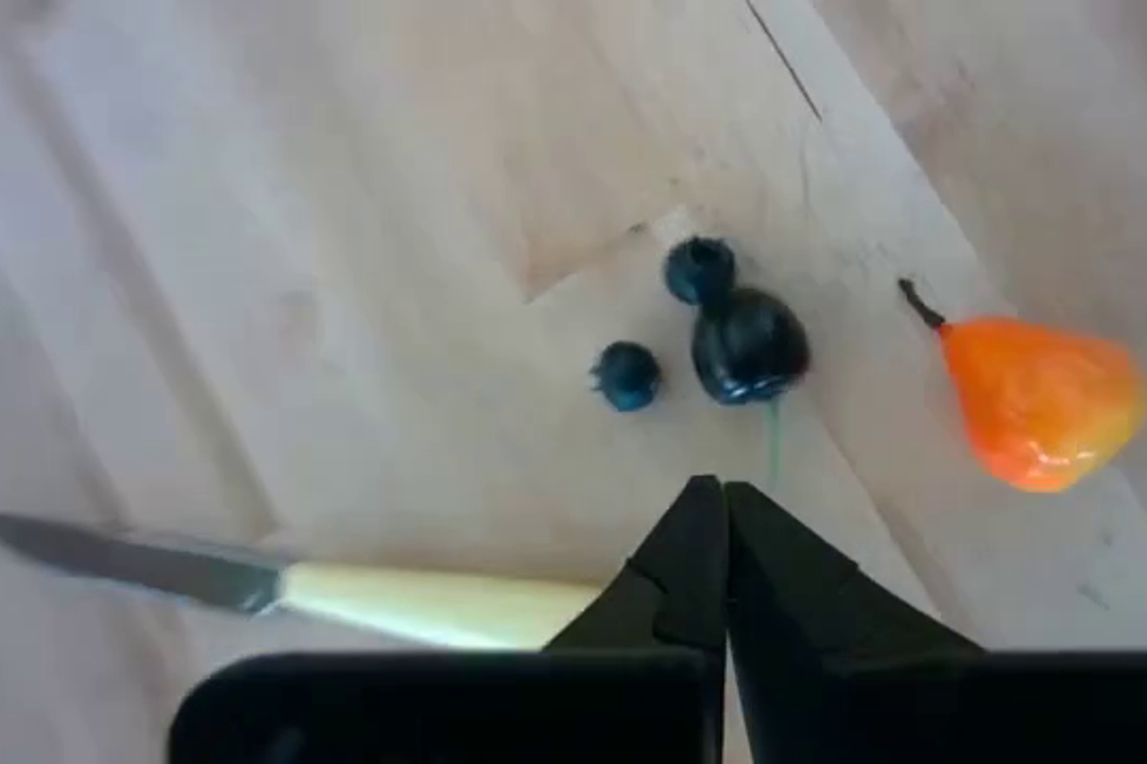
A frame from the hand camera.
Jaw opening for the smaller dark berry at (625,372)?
0.015 m
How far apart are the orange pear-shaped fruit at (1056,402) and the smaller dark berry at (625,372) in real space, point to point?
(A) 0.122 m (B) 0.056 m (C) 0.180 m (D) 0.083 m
D
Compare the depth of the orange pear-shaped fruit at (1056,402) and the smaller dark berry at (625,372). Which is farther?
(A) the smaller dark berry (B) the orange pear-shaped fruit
A
